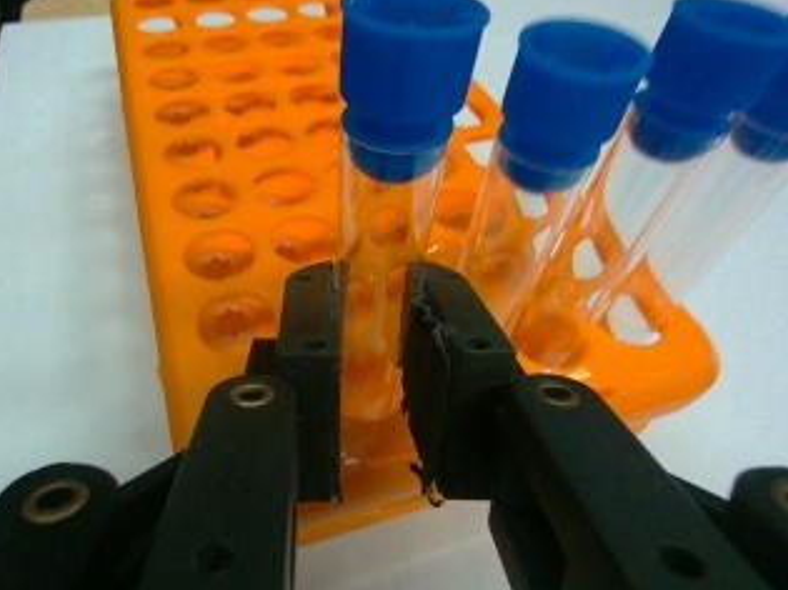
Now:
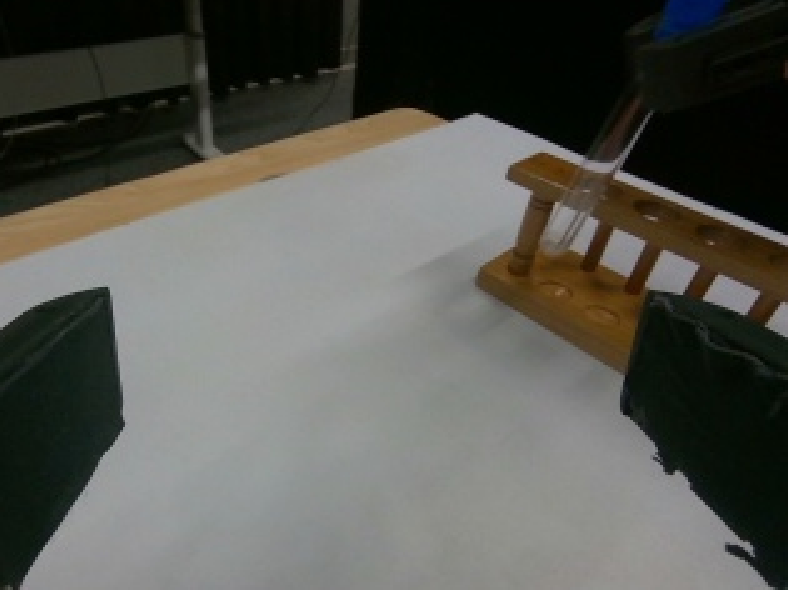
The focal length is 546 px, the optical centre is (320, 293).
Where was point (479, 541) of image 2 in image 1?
out of view
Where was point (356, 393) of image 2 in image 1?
out of view
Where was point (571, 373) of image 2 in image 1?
out of view
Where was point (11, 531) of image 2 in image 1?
on the gripper
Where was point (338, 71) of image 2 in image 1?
out of view
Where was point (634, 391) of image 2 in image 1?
on the gripper
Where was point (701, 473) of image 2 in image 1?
on the gripper
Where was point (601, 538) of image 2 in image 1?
out of view
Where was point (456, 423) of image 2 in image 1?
out of view
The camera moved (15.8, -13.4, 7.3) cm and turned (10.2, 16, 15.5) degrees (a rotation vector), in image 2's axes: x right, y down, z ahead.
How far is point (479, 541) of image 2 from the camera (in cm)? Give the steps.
Match in image 1: out of view, so can't triangulate
Estimated depth ≈ 22.0 cm
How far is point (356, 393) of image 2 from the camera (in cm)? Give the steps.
Match in image 1: out of view, so can't triangulate
Estimated depth ≈ 27.9 cm
